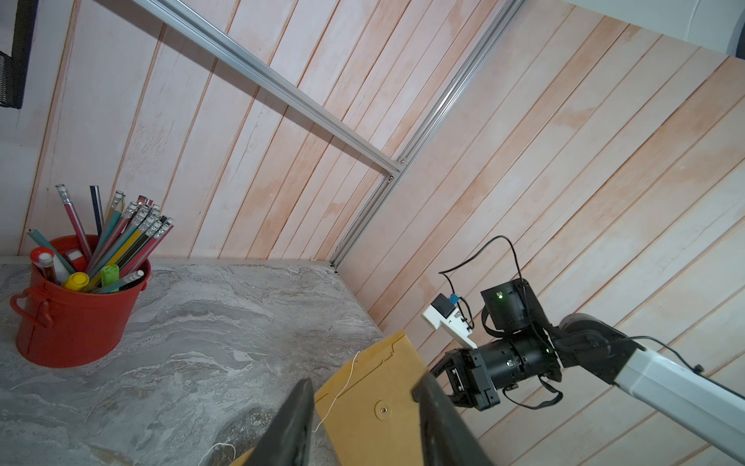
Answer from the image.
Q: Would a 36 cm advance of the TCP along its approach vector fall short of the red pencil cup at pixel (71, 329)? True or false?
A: false
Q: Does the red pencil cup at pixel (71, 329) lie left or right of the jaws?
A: left
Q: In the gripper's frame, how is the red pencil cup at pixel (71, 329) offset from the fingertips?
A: 31.7 cm to the left, then 11.9 cm down, then 14.6 cm forward
